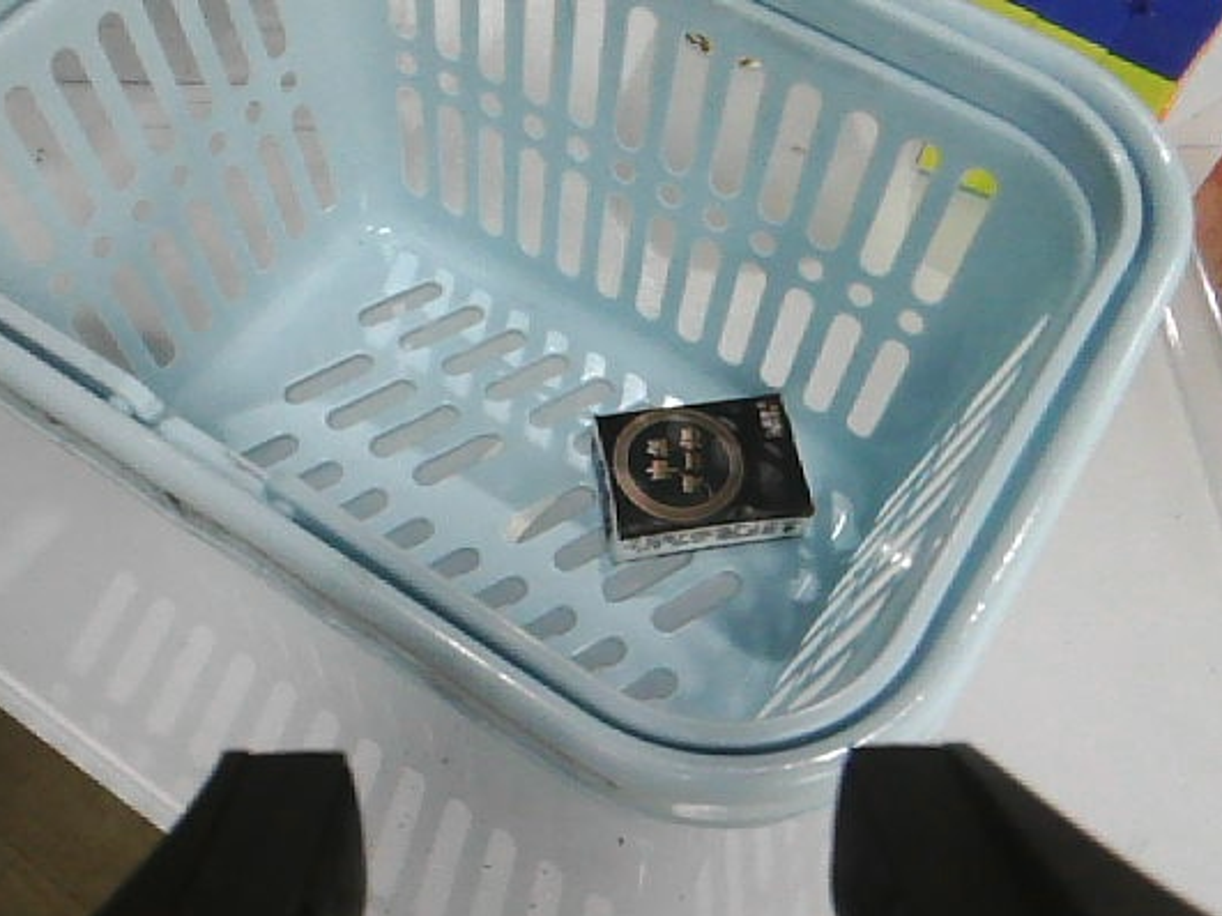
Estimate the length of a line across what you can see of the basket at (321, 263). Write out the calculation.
True size ~ 23.8 cm
Edges: (31, 409), (1110, 409)
Size in pixels = 1110 - 31 = 1079 px
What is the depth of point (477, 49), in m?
0.398
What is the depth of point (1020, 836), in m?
0.094
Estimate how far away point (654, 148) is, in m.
0.384
